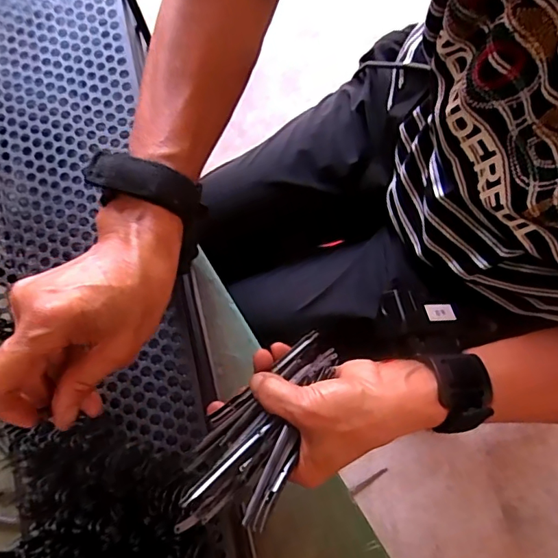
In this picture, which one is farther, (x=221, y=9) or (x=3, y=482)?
(x=3, y=482)

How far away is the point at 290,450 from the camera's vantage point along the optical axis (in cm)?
29.5

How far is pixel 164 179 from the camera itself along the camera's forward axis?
0.954ft

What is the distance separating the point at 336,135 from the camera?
0.52 meters

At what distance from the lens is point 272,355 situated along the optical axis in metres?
0.34

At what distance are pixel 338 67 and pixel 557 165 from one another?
3.202ft

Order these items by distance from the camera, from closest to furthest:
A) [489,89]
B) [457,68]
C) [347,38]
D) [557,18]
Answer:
1. [557,18]
2. [489,89]
3. [457,68]
4. [347,38]

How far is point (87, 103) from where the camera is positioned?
0.41 meters

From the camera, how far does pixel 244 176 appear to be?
533 millimetres

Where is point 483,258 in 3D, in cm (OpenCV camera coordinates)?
(17.4, -1.6, 40.9)

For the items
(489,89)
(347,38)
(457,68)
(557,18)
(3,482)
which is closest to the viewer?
(557,18)

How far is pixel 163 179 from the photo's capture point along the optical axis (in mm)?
291

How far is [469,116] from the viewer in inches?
12.30

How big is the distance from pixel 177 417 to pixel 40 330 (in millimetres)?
145

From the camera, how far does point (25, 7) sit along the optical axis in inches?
17.22

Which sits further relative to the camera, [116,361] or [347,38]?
[347,38]

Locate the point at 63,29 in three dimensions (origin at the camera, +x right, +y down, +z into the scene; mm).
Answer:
(-179, -207, 435)

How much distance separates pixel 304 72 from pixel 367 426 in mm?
1029

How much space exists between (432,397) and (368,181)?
285mm

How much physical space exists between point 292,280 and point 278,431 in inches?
10.03

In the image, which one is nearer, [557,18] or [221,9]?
[557,18]

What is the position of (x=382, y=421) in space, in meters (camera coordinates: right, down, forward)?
(0.061, 0.084, 0.280)

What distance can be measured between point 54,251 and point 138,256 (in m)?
0.14
